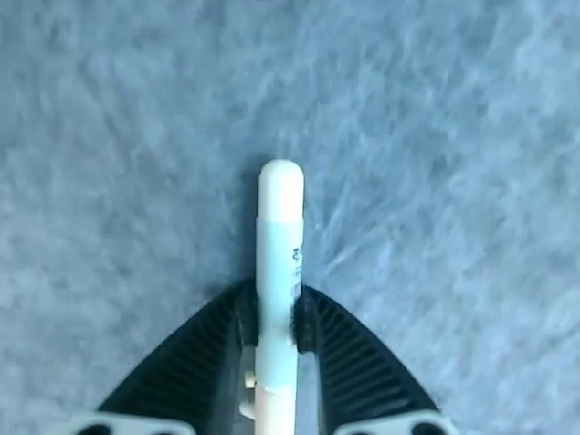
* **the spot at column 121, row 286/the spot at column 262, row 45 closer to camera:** the spot at column 262, row 45
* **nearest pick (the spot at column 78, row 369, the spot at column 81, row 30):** the spot at column 81, row 30
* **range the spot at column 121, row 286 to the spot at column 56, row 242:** 2.5cm
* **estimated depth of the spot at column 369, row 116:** 12.2cm
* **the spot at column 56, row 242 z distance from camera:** 13.5cm
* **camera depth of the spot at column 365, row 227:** 13.4cm
